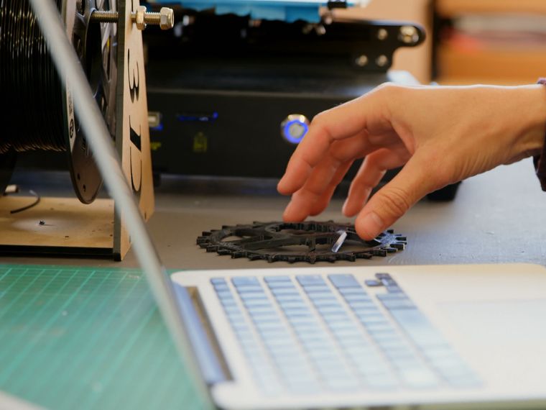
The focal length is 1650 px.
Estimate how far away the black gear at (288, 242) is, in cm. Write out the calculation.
Endpoints: (195, 242), (407, 242)
Physical size ≈ 15.5 cm
Size in pixels = 407 − 195 = 212 px
Depth = focal length × physical size ÷ size in pixels = 1650 × 15.5 ÷ 212 = 120.6 cm
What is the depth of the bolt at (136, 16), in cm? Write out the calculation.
Endpoints: (89, 18), (174, 18)
Physical size ≈ 6.3 cm
Size in pixels = 174 − 89 = 85 px
Depth = focal length × physical size ÷ size in pixels = 1650 × 6.3 ÷ 85 = 122.3 cm
